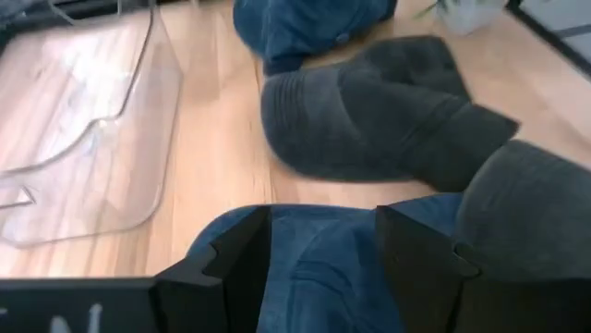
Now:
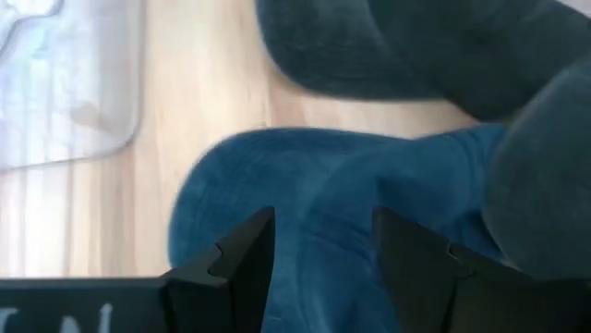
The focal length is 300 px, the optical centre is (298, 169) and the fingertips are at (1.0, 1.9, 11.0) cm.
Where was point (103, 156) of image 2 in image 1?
[123, 231]
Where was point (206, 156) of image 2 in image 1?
[213, 222]
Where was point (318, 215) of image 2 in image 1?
[306, 263]
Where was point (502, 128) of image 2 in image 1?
[459, 198]
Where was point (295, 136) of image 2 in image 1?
[290, 208]
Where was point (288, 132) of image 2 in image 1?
[284, 205]
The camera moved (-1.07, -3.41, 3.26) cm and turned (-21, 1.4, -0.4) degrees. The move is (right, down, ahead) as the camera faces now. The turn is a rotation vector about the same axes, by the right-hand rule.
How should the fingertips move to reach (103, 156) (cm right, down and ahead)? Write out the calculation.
In image 1: (123, 231)
Lens distortion: small
Without the rotation = (123, 231) rotated by (21, -1.4, 0.4) degrees = (114, 119)
Parallax in y = 119 - 156 = -37 px
Pixels from centre = 119 - 169 = -50 px
Depth = (focal length · move down - pixels from centre · move ahead) / parallax = (300 · (-3.41) - (-50) · 3.26) / (-37) = (-1023 - (-163)) / (-37) = -860 / (-37) = 23.2 cm
Right of the camera = (x - centre x) · depth / focal length = (103 - 298) · 23.2 / 300 = -15.1 cm
Down from the camera = (y - centre y) · depth / focal length = (156 - 169) · 23.2 / 300 = -1.0 cm
From the fingertips = (right, down, depth) - fingertips = (-15.1, -1.0, 23.2) - (1.0, 1.9, 11.0) = (-16.1, -2.9, 12.2) cm
Would closing now pinch that exact spot? no
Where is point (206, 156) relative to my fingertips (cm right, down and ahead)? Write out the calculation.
In image 1: (213, 222)
Lens distortion: small
Without the rotation = (213, 222) rotated by (21, -1.4, 0.4) degrees = (205, 110)
Parallax in y = 110 - 156 = -46 px
Pixels from centre = 110 - 169 = -59 px
Depth = (focal length · move down - pixels from centre · move ahead) / parallax = (300 · (-3.41) - (-59) · 3.26) / (-46) = (-1023 - (-192.34)) / (-46) = -830.66 / (-46) = 18.1 cm
Right of the camera = (x - centre x) · depth / focal length = (206 - 298) · 18.1 / 300 = -5.6 cm
Down from the camera = (y - centre y) · depth / focal length = (156 - 169) · 18.1 / 300 = -0.8 cm
From the fingertips = (right, down, depth) - fingertips = (-5.6, -0.8, 18.1) - (1.0, 1.9, 11.0) = (-6.6, -2.7, 7.1) cm
Would closing now pinch that exact spot? no
